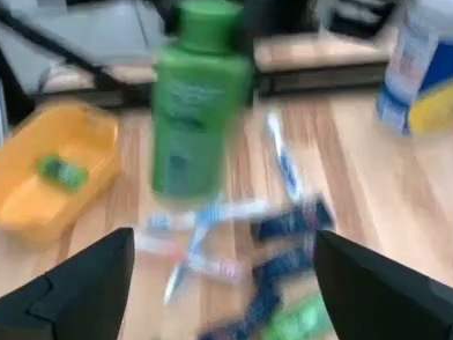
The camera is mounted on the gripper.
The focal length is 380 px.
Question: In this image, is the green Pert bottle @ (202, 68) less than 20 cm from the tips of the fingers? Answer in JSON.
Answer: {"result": true}

